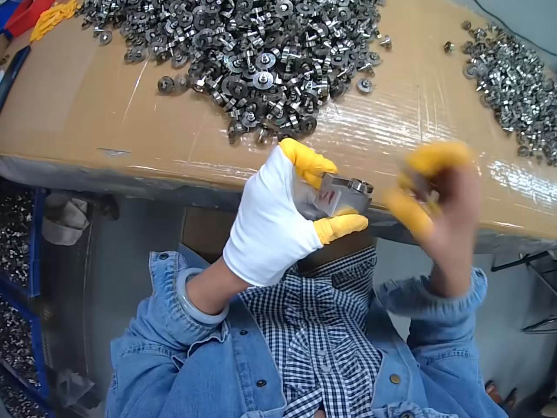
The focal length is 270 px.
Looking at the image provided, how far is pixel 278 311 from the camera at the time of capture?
364 millimetres

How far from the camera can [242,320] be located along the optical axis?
0.315 meters

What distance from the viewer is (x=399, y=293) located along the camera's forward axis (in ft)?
1.088

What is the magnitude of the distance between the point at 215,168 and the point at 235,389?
0.744 ft

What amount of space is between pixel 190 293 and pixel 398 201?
21.9cm

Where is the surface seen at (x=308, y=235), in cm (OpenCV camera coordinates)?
(2.4, 2.1, 20.9)

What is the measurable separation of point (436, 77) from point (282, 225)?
332 millimetres

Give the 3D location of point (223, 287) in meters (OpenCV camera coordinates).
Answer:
(-0.053, 0.073, 0.240)

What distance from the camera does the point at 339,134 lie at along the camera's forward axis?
0.978 feet

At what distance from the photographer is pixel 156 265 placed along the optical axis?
0.990ft

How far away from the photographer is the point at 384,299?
12.95 inches

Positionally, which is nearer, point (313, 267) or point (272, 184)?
point (272, 184)

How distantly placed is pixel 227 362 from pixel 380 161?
286 millimetres

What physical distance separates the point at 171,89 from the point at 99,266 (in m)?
0.976

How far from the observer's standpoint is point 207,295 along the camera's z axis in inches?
9.86

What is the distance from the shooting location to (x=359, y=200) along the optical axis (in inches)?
8.59

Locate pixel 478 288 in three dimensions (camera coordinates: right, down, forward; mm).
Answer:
(246, 102, 254)

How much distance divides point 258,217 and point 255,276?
53 mm

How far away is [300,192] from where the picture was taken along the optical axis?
23.9cm
